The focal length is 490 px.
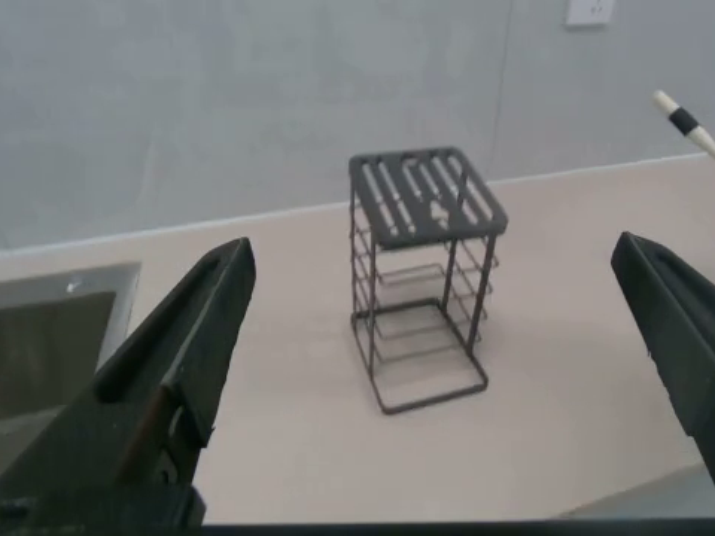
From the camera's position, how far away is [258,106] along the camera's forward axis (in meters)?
0.723

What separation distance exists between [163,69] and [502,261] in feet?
1.766

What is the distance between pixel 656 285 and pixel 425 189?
34.1cm

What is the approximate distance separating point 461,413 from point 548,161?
0.616m

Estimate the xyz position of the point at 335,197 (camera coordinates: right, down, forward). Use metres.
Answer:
(-0.035, -0.120, 0.841)

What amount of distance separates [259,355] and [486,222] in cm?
30.3

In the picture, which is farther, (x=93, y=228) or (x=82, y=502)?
(x=93, y=228)

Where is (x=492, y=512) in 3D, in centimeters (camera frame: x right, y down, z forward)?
(11.3, 20.6, 39.4)

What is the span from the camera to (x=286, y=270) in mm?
702

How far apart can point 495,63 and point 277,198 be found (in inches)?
16.41

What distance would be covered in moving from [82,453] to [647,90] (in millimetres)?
1064

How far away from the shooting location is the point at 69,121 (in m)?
0.673

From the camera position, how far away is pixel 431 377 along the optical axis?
522mm

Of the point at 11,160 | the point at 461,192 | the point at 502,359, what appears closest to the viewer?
the point at 461,192

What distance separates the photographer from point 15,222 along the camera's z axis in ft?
2.396

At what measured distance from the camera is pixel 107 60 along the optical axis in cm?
64.5

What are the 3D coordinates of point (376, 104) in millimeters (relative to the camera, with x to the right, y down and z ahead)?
(30, -255, 766)

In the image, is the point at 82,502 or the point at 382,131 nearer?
the point at 82,502

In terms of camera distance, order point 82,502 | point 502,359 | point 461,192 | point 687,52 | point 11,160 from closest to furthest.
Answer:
point 82,502, point 461,192, point 502,359, point 11,160, point 687,52

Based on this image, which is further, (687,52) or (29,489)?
(687,52)

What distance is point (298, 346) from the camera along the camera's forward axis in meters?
0.570

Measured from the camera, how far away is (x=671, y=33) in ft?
2.700

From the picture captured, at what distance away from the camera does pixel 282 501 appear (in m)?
0.410
